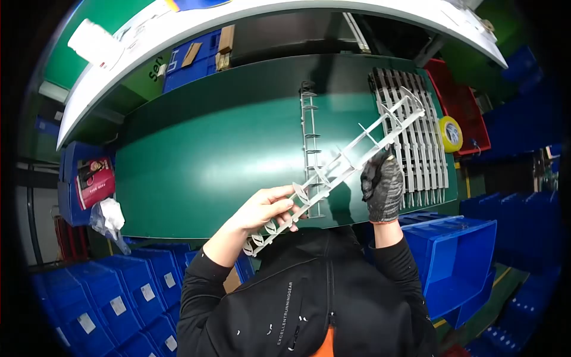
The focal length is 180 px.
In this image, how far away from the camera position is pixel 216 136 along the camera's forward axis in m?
0.58

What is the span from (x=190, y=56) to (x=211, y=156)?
1.947ft

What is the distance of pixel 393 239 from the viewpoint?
301 mm

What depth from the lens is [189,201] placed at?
0.54 m

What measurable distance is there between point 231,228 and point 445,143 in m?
0.70

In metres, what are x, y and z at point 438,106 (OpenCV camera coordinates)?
(0.546, -0.290, 0.490)

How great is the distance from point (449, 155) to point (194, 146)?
36.47 inches

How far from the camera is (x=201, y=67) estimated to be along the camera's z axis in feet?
2.07

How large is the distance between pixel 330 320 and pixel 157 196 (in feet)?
2.20

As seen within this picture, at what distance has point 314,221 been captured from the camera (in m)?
0.52

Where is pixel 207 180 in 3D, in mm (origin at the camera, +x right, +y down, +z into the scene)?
(-287, -8, 544)

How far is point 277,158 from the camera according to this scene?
545 mm

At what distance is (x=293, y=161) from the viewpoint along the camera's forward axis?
1.757 feet

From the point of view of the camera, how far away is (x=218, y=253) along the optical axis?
0.31 metres

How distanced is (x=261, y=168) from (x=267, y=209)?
25.9 centimetres

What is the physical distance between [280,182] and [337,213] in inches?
7.53

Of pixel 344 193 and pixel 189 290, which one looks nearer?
pixel 189 290

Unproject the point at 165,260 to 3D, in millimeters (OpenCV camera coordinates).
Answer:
(-958, 573, 1004)

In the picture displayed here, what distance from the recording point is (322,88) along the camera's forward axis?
54.6cm
